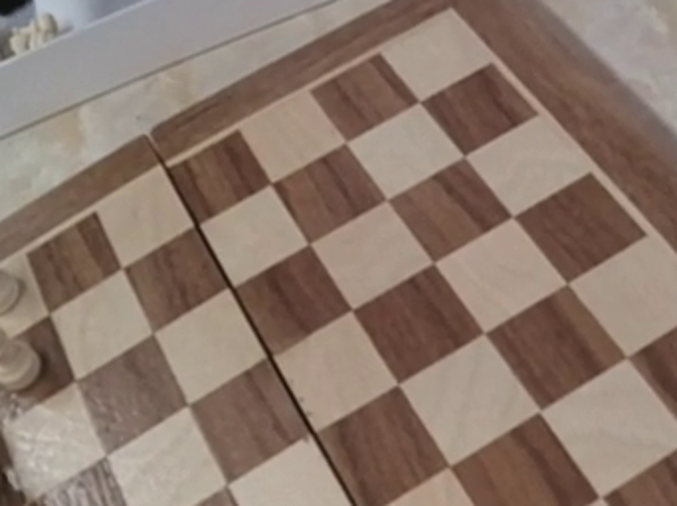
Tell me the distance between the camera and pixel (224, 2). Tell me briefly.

0.414 m, roughly.

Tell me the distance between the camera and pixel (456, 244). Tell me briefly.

0.315 m, roughly.

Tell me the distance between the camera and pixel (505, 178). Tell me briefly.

0.325 m, roughly.

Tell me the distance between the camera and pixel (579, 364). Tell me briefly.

0.282 m, roughly.

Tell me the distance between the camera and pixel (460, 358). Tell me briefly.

0.293 m, roughly.

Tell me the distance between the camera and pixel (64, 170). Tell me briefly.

0.415 m, roughly.

